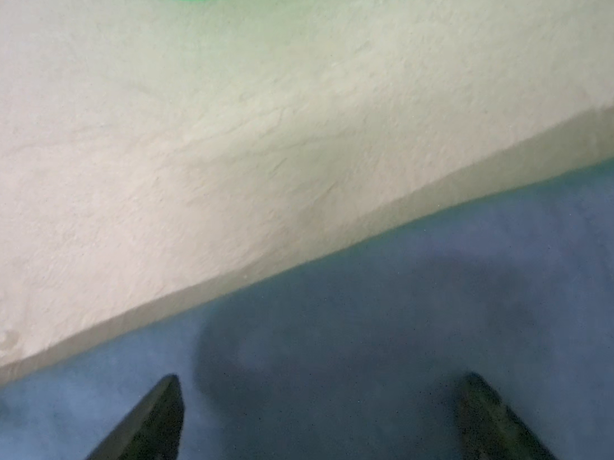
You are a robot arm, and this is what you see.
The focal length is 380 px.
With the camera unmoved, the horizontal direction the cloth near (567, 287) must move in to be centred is left.
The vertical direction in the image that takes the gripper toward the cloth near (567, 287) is up.
